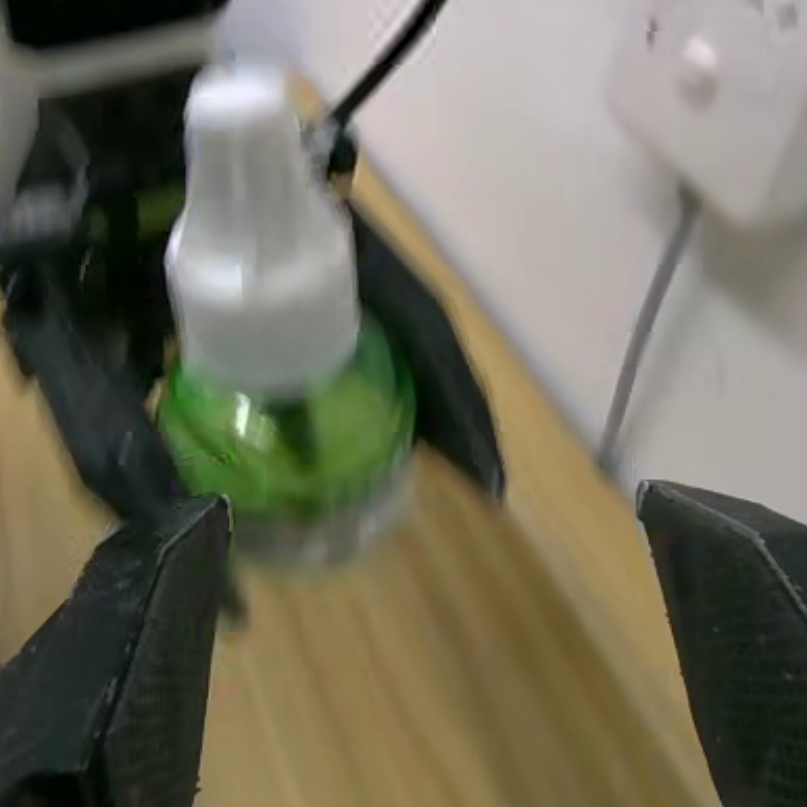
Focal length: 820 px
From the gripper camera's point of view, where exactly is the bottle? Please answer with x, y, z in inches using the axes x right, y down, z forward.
[-0.5, -0.2, 4.8]
